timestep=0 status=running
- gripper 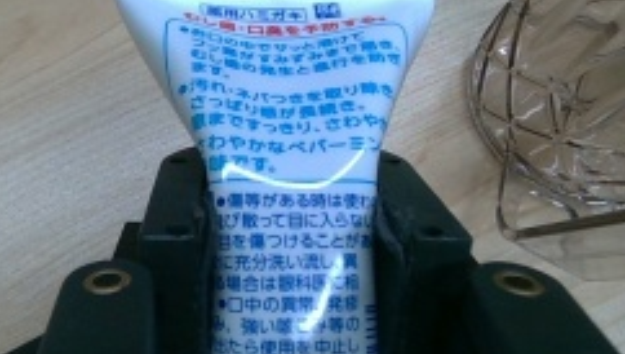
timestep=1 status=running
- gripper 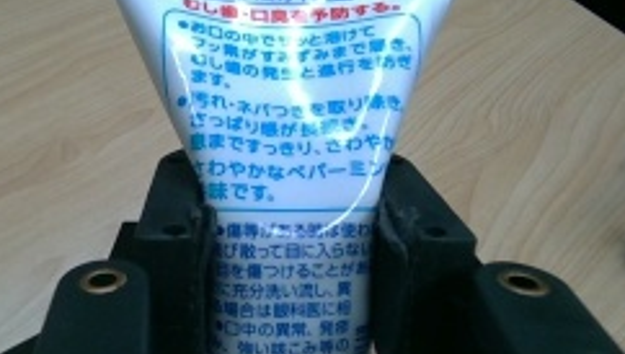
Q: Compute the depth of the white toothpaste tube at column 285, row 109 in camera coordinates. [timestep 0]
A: 8.6 cm.
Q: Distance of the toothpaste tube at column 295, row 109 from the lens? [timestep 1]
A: 8.5 cm.
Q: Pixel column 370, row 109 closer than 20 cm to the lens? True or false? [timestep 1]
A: True.
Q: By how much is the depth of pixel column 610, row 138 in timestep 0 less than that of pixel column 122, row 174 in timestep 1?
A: 17.7 cm.
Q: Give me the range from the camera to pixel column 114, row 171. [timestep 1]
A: 30.7 cm.
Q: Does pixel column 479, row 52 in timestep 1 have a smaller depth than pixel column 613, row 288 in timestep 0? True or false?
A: False.
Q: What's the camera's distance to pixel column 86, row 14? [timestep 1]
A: 36.7 cm.
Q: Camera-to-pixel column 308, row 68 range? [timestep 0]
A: 8.7 cm.
